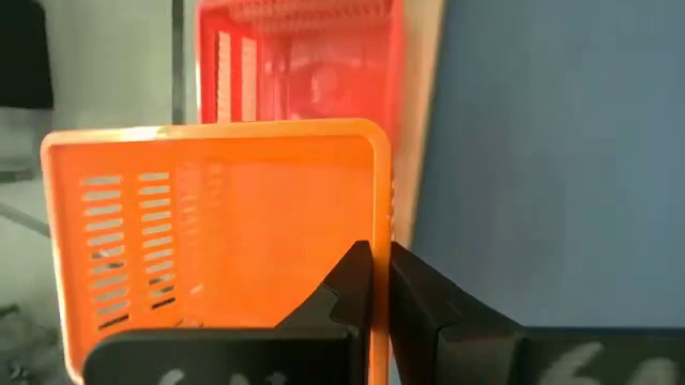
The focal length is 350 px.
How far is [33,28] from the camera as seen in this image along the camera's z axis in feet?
5.952

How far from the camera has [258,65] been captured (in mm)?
306

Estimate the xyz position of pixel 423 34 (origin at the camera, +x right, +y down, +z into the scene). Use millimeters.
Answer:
(56, -117, 249)

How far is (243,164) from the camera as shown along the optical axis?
0.186m

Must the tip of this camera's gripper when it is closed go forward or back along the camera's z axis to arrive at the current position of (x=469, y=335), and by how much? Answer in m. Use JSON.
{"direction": "back", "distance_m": 0.057}

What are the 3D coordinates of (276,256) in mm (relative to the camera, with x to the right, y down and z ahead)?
(-37, 32, 187)

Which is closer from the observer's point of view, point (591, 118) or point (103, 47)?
point (591, 118)

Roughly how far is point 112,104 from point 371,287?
6.778 feet

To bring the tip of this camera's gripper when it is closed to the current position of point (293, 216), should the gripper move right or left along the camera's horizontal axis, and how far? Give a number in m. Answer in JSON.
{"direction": "left", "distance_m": 0.037}

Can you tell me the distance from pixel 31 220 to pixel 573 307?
9.463 ft

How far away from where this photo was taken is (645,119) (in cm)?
23.9

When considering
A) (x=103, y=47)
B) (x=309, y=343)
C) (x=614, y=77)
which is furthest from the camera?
(x=103, y=47)

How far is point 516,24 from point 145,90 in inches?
69.29

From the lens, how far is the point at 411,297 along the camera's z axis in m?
0.071

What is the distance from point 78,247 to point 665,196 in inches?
13.79

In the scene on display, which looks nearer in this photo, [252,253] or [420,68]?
[252,253]

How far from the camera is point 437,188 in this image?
30.5cm

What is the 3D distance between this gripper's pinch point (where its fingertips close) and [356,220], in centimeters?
6.3

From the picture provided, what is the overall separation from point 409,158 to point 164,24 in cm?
167.1

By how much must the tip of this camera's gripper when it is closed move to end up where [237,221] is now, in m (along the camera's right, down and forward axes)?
(-0.070, -0.005, 0.081)

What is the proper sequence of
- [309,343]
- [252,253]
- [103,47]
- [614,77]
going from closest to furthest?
[309,343] < [252,253] < [614,77] < [103,47]

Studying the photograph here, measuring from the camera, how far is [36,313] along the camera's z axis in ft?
7.418

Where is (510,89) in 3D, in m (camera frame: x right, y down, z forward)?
(0.129, -0.084, 0.270)

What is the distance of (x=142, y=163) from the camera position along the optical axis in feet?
0.531

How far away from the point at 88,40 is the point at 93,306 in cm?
214.0

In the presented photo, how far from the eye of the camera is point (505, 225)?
0.286 meters

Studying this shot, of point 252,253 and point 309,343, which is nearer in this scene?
point 309,343
